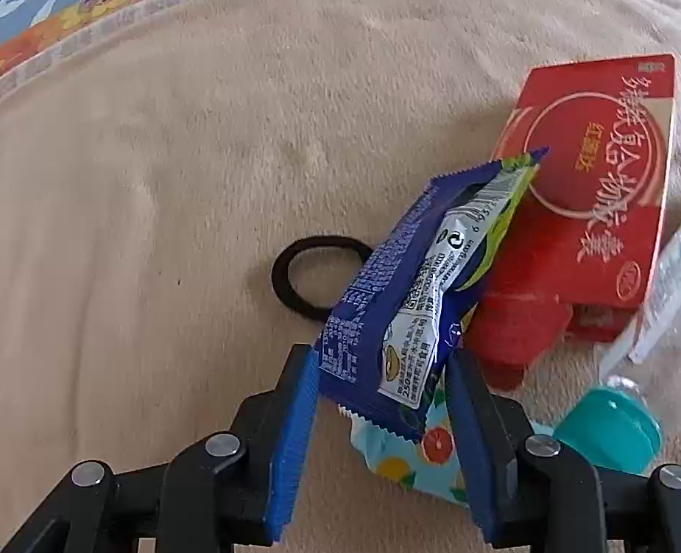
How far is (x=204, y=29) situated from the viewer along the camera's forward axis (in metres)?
0.260

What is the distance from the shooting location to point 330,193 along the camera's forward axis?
194 millimetres

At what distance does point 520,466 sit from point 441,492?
0.068 metres

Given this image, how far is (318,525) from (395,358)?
0.224 feet

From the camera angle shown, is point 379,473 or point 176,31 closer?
point 379,473

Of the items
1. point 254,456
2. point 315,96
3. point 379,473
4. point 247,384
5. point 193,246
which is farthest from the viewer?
point 315,96

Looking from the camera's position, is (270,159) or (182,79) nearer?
(270,159)

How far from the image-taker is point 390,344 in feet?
0.403

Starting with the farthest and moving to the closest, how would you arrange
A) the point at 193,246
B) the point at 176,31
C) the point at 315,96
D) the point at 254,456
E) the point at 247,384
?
1. the point at 176,31
2. the point at 315,96
3. the point at 193,246
4. the point at 247,384
5. the point at 254,456

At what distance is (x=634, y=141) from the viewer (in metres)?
0.127

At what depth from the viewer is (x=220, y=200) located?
198 millimetres

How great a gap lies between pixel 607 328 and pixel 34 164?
0.301 meters

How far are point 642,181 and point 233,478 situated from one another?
0.137 m

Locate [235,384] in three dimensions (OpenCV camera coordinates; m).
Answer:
(-0.039, 0.040, 0.162)

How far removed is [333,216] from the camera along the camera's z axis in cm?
18.9

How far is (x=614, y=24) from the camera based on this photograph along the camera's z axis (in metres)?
0.237

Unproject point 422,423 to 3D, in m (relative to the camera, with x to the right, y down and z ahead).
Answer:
(0.021, 0.039, 0.116)

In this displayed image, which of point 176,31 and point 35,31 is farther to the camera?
point 35,31

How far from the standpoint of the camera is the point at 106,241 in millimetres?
197

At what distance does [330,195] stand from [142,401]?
117 millimetres

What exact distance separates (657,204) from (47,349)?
24.5 cm

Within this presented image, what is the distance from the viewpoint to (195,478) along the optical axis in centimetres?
7.2

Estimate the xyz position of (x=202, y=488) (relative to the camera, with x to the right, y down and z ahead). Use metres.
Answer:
(-0.024, 0.036, 0.069)
